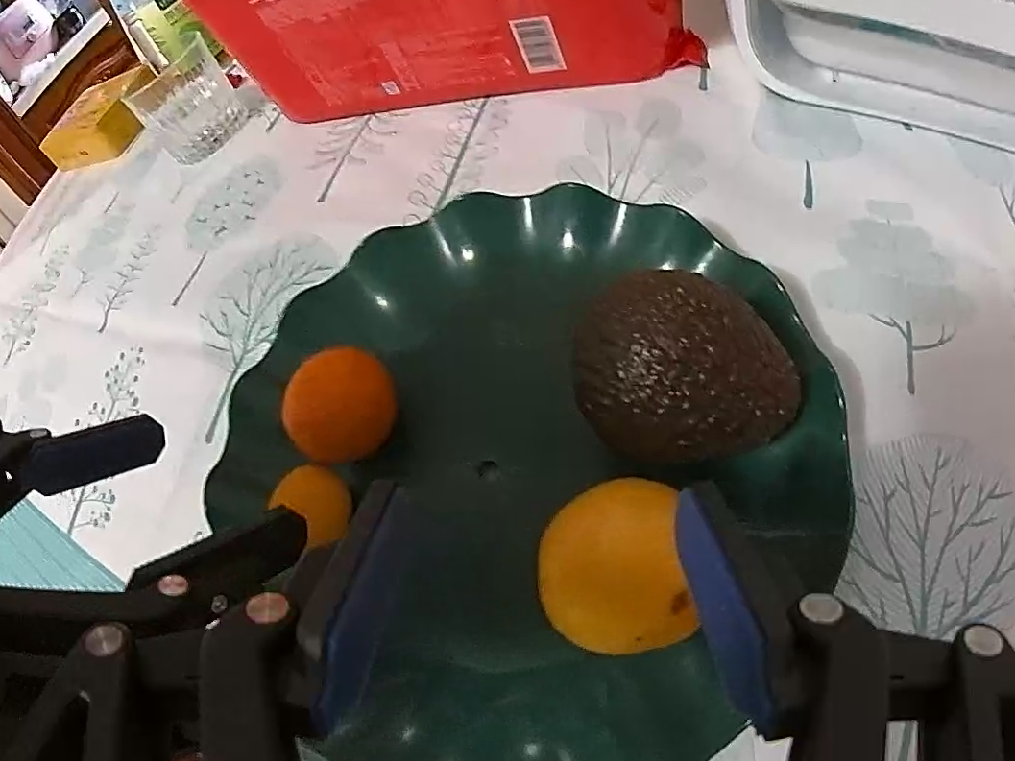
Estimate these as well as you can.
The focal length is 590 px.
Prompt: In the image, going from the dark green wavy plate at 483,717 to the dark avocado, is the direction up or down?
Response: up

Prompt: is the dark avocado narrow enough for a gripper opening of 3 centimeters? True or false?
Response: false

Prompt: Is the dark green wavy plate at 483,717 sitting left or right of the dark avocado in the photo?
Response: left

